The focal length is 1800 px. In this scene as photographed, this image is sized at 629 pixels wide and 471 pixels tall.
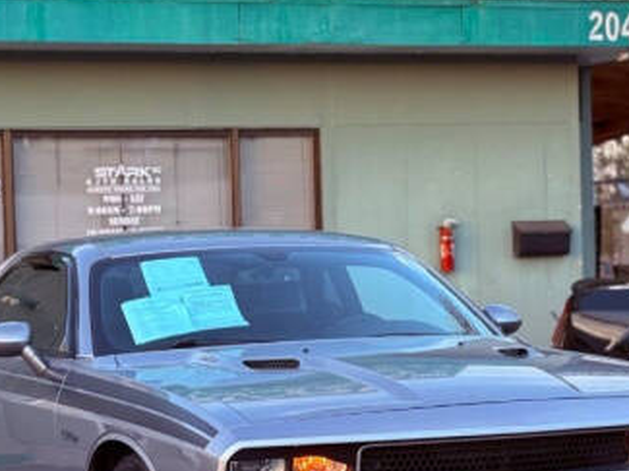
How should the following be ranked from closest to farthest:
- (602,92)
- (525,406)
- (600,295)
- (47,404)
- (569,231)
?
(525,406)
(47,404)
(600,295)
(569,231)
(602,92)

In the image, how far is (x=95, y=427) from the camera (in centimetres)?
597

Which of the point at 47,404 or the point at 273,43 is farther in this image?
the point at 273,43

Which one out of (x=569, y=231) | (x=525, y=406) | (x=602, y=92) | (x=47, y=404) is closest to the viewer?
(x=525, y=406)

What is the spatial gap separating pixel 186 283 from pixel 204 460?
5.59ft

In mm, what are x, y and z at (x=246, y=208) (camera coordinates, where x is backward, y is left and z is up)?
(-13050, 491, 196)

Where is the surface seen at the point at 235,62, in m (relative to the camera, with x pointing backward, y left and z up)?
(-13.01, 0.57, 1.24)

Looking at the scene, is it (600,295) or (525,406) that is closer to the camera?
(525,406)

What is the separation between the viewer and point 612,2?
13039 mm

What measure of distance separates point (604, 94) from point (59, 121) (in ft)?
26.2

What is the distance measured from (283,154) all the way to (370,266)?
6019 millimetres

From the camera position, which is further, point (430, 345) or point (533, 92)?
point (533, 92)

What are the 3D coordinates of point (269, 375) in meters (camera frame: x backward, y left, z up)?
(-5.89, 0.15, -0.46)

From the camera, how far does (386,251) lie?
7.43 metres

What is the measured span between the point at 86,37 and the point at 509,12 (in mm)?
3067

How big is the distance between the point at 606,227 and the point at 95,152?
40.7 metres

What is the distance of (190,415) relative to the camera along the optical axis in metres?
5.36

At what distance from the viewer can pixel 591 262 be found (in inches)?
546

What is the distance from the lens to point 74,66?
12636 mm

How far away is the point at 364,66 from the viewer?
1327 cm

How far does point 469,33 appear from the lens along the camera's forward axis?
1275 cm

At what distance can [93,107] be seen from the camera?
41.6 ft

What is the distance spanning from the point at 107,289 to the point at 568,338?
498cm
